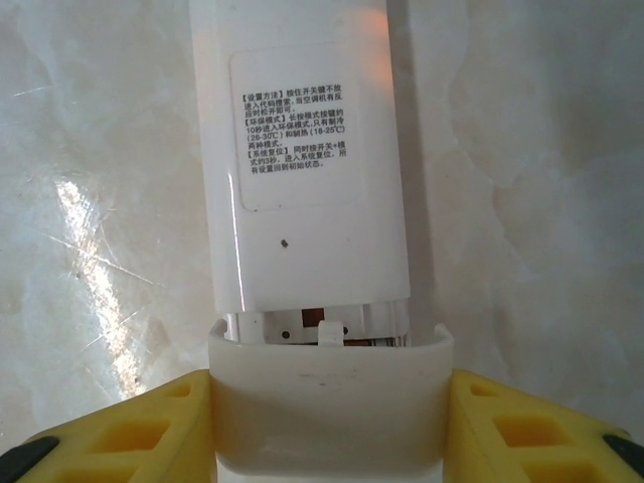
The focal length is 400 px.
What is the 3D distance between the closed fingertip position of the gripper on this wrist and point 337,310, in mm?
21

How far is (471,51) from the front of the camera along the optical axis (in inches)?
4.63

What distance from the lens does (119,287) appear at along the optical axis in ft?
0.400

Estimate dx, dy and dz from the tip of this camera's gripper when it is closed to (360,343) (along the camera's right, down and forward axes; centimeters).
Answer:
(1.0, -0.9, 1.3)

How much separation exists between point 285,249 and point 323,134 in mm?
31

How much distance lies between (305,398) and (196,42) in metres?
0.094

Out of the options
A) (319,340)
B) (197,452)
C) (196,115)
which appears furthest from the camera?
(196,115)

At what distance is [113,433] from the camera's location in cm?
6.8

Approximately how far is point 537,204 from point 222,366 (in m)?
0.100

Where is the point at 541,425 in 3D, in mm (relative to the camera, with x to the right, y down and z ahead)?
(38, 31, 68)

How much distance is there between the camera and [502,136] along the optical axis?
118 mm

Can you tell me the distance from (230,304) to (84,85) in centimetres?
8.3

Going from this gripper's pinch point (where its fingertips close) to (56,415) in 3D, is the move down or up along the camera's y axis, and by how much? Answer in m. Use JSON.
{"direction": "down", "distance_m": 0.018}

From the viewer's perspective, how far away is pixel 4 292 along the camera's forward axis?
0.123 meters

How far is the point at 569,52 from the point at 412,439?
0.385 feet

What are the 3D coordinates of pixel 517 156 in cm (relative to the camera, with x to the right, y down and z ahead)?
(5.9, -2.7, 11.8)

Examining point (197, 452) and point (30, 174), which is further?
point (30, 174)

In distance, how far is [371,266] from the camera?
102mm

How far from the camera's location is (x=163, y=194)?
12.1 centimetres

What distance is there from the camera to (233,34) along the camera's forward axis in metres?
0.102

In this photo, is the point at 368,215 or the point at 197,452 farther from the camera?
the point at 368,215

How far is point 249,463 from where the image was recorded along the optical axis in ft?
0.280

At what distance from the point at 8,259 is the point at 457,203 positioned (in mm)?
140

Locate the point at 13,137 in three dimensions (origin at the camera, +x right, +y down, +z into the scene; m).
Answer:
(-0.096, -0.034, 0.122)

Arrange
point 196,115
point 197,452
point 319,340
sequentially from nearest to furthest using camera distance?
point 197,452 → point 319,340 → point 196,115

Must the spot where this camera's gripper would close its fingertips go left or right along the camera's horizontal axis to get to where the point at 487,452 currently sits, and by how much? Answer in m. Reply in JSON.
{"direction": "right", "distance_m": 0.024}

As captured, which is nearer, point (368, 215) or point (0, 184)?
point (368, 215)
